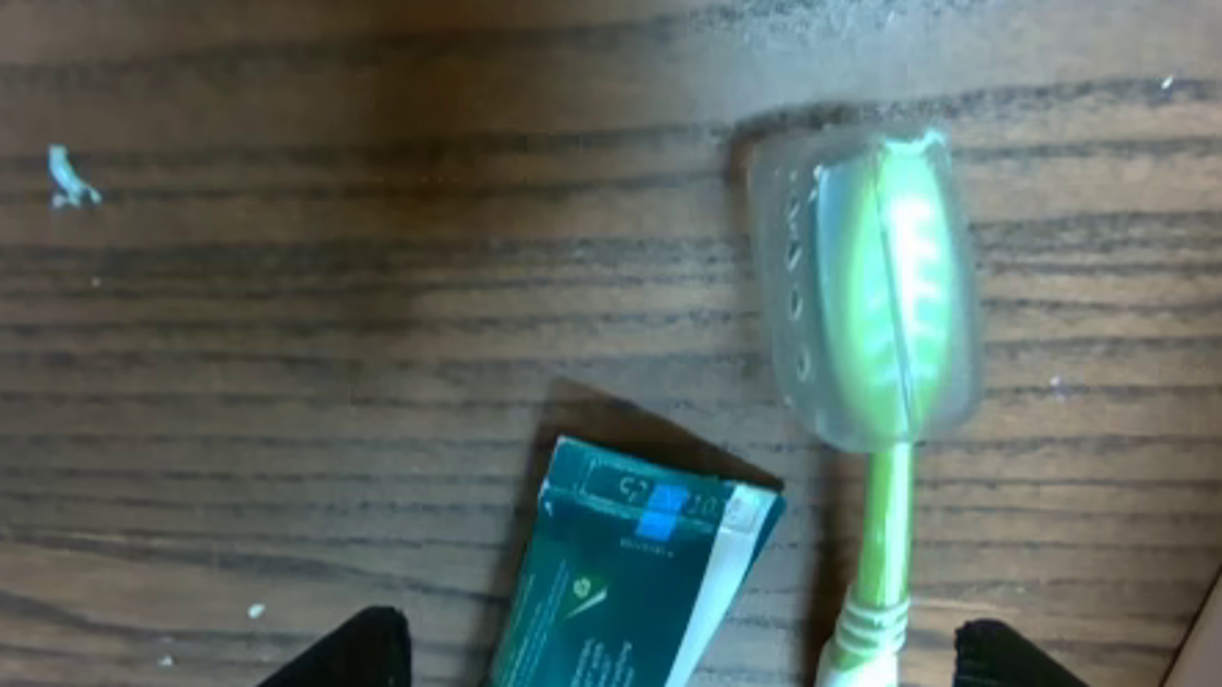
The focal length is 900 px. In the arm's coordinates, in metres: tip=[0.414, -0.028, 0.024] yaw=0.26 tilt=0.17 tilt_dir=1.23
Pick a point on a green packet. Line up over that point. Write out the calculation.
Green packet: pixel (652, 533)
Spot straight below the gripper: (666, 534)
Error right in the picture ≈ -0.002 m
Error up in the picture ≈ 0.001 m
Picture right, in the arm's axes = (cos(yaw), sin(yaw)) = (cos(0.26), sin(0.26)) = (0.966, 0.257)
Picture up, in the arm's axes = (-sin(yaw), cos(yaw)) = (-0.257, 0.966)
Move = error right · picture right + error up · picture up = -0.002 · (0.966, 0.257) + 0.001 · (-0.257, 0.966) = (-0.002, 0.000) m
Goal = tip + move = (0.414, -0.028) + (-0.002, 0.000) = (0.412, -0.028) m
Distance to move = √((-0.002)² + 0.000²) = 0.002 m
Lined up before moving (within 0.02 m)? 0.002 < 0.02, so yes
